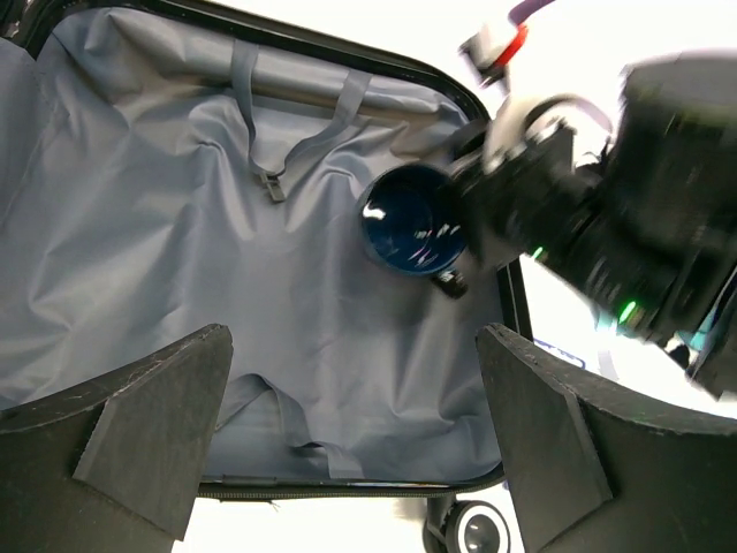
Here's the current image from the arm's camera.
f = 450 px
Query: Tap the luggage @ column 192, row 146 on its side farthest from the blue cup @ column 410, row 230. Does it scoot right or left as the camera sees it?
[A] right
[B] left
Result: A
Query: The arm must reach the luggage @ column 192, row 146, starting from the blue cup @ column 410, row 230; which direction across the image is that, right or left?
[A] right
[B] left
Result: B
